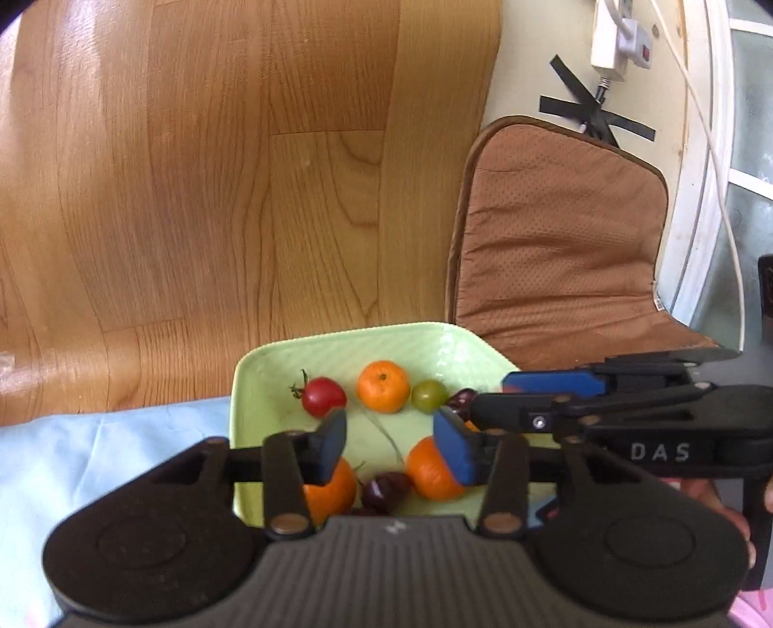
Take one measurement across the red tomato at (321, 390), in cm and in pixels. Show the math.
Actual size ≈ 2.8 cm
Edges: (304, 408), (332, 380)
Size in the image = √((332 - 304)² + (408 - 380)²) = 40 px
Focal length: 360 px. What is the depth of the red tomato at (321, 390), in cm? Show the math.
Distance = focal length · actual size / size in the image = 360 · 2.8 / 40 = 25.2 cm
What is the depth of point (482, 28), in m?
0.20
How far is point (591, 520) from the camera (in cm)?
5.5
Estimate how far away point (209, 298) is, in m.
0.28
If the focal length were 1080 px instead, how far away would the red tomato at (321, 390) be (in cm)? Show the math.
Distance = focal length · actual size / size in the image = 1080 · 2.8 / 40 = 75.6 cm
